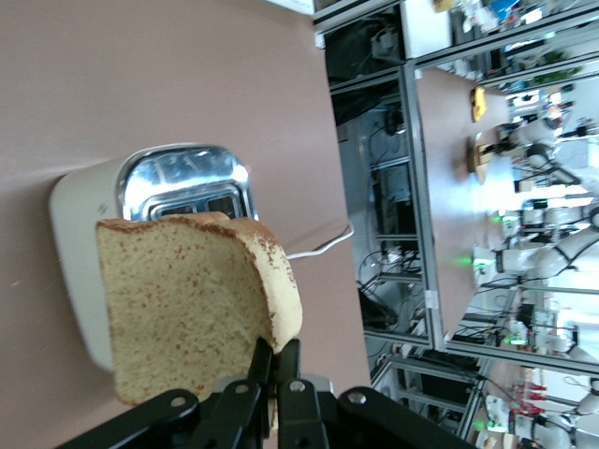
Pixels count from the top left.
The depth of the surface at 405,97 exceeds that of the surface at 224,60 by 0.74 meters.
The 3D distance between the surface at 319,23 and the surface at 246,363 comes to 0.82 meters.
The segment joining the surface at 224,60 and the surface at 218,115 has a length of 0.10 meters.
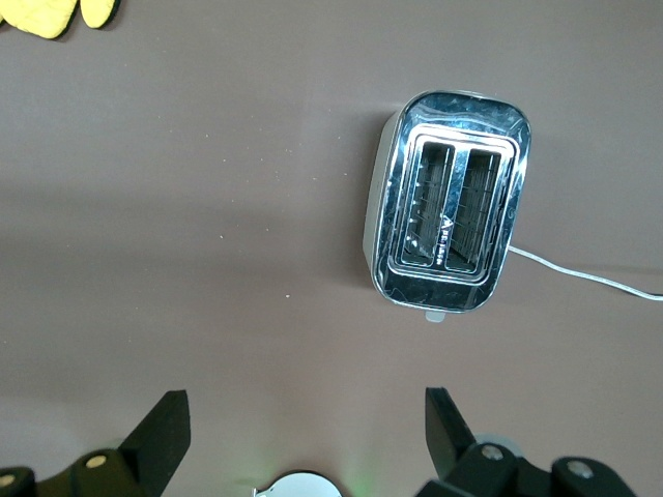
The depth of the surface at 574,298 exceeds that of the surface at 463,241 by 0.13 meters.
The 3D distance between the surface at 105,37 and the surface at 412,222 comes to 0.52 meters.
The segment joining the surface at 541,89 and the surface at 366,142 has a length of 0.27 meters.
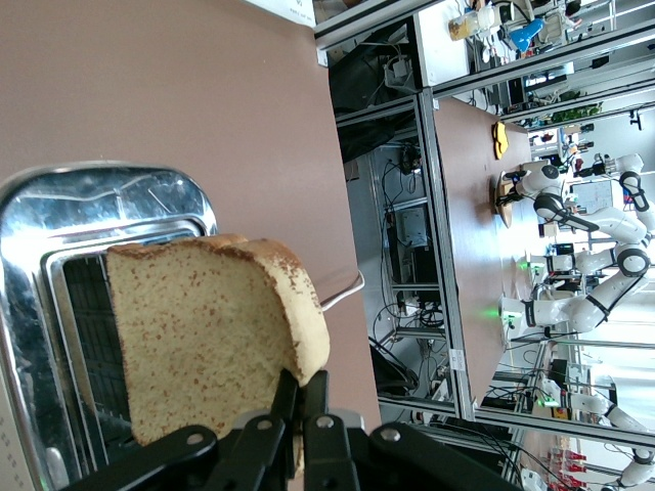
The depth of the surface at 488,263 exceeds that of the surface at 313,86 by 0.98 meters.
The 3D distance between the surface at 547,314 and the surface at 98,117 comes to 1.91 meters.
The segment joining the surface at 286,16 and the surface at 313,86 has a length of 0.12 meters.
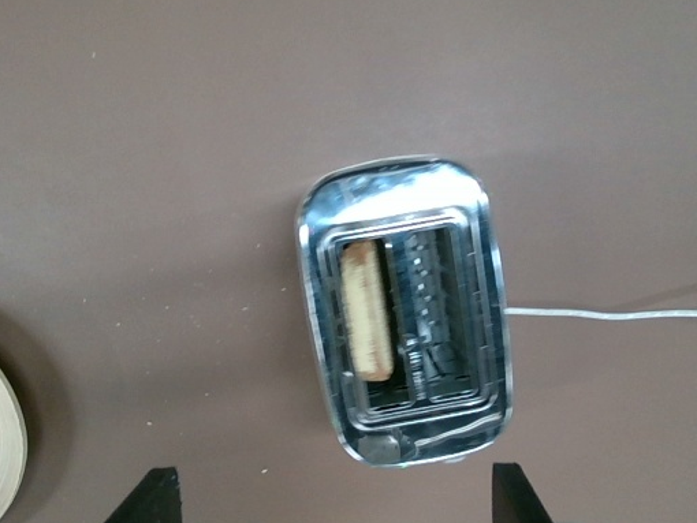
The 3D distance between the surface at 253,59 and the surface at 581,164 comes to 0.37 meters.
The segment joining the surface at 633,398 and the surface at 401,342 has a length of 0.36 meters.
